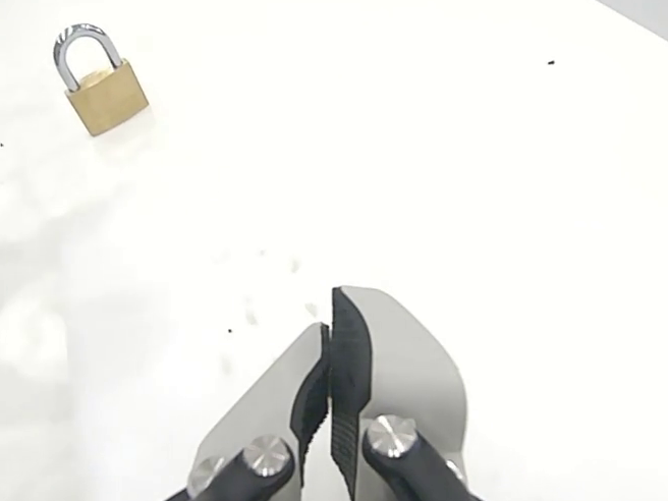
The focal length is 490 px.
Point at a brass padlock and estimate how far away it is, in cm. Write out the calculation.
Location: (107, 97)
Edges: (67, 90), (123, 60)
Size in the image = sqrt((123 - 67)**2 + (90 - 60)**2) = 64 px
Actual size ~ 4.0 cm
Distance = focal length * actual size / size in the image = 490 * 4.0 / 64 = 30.6 cm
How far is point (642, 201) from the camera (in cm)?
24.5
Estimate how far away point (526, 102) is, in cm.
28.9
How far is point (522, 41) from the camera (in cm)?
31.7
